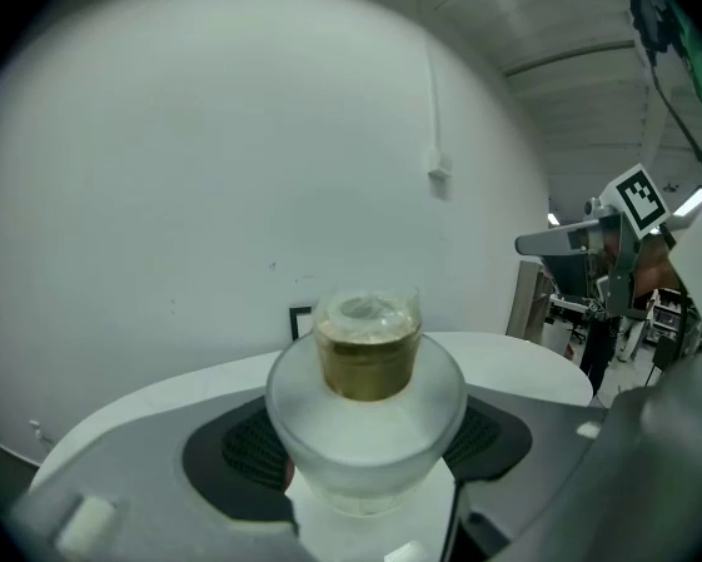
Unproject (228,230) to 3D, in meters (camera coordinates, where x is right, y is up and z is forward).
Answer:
(-0.273, 0.113, 0.381)

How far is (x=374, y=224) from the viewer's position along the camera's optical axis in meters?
0.531

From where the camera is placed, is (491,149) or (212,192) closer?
(212,192)

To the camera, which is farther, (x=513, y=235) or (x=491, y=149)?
(x=513, y=235)

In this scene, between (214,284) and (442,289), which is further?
(442,289)

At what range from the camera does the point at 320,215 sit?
0.464 m

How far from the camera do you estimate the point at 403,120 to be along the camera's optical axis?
51.6 centimetres

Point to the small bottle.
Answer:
(364, 389)

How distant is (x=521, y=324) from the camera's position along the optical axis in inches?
40.48

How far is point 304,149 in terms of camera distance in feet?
1.375

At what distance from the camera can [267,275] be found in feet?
1.414

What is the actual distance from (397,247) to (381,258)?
0.070m

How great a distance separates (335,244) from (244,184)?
262 mm

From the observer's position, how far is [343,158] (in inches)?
18.20

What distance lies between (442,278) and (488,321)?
0.573 meters

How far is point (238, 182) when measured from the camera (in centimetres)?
37.2

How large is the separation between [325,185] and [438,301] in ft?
1.881

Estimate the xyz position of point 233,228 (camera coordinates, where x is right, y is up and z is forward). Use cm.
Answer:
(-26.3, 11.9, 38.4)
